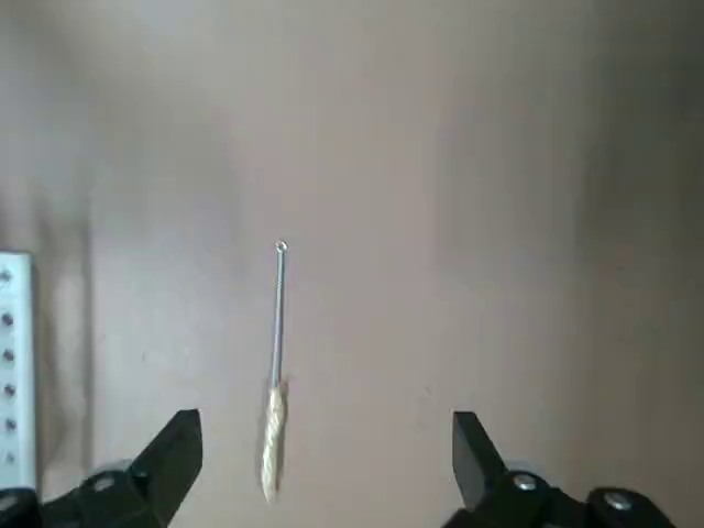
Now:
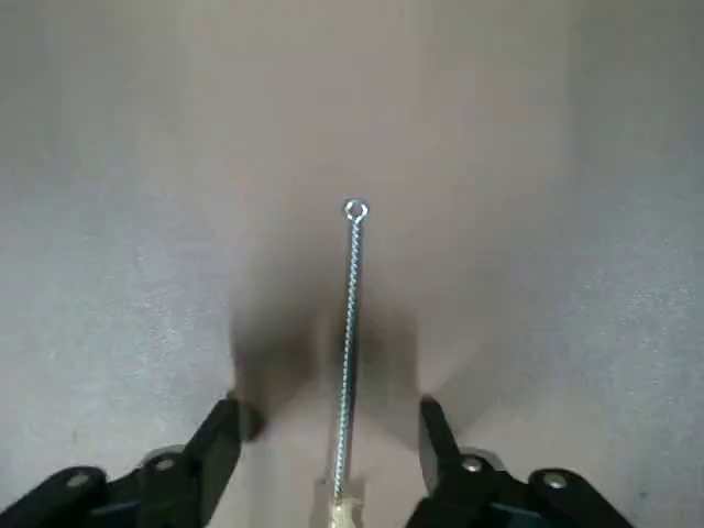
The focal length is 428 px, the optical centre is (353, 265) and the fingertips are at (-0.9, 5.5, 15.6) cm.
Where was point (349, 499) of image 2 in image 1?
[279, 385]
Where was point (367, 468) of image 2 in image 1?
[293, 372]
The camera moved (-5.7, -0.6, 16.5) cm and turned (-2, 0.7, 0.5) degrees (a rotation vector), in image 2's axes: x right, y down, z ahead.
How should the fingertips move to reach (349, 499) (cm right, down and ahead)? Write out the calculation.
Same point in image 1: (279, 385)
Lens distortion: small
Without the rotation = (279, 385) rotated by (2, -0.7, -0.5) degrees = (275, 370)
Disparity in y = 370 - 499 = -129 px
Pixels from centre = 370 - 265 = 105 px
Depth = (focal length * move down - pixels from centre * move ahead) / disparity = (428 * (-0.6) - 105 * 16.5) / (-129) = (-256.8 - 1732.5) / (-129) = -1989.3 / (-129) = 15.4 cm
Right of the camera = (x - centre x) * depth / focal length = (349 - 353) * 15.4 / 428 = -0.1 cm
Down from the camera = (y - centre y) * depth / focal length = (499 - 265) * 15.4 / 428 = 8.4 cm
From the fingertips = (right, down, depth) - fingertips = (-0.1, 8.4, 15.4) - (-0.9, 5.5, 15.6) = (0.8, 2.9, -0.2) cm
If I closed now, would that point be between the fingertips? no
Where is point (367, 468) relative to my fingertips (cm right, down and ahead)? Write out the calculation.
Same point in image 1: (293, 372)
Lens distortion: small
Without the rotation = (293, 372) rotated by (2, -0.7, -0.5) degrees = (289, 357)
Disparity in y = 357 - 468 = -111 px
Pixels from centre = 357 - 265 = 92 px
Depth = (focal length * move down - pixels from centre * move ahead) / disparity = (428 * (-0.6) - 92 * 16.5) / (-111) = (-256.8 - 1518) / (-111) = -1774.8 / (-111) = 16.0 cm
Right of the camera = (x - centre x) * depth / focal length = (367 - 353) * 16.0 / 428 = 0.5 cm
Down from the camera = (y - centre y) * depth / focal length = (468 - 265) * 16.0 / 428 = 7.6 cm
From the fingertips = (right, down, depth) - fingertips = (0.5, 7.6, 16.0) - (-0.9, 5.5, 15.6) = (1.4, 2.1, 0.4) cm
If I closed now, would that point be between the fingertips? no
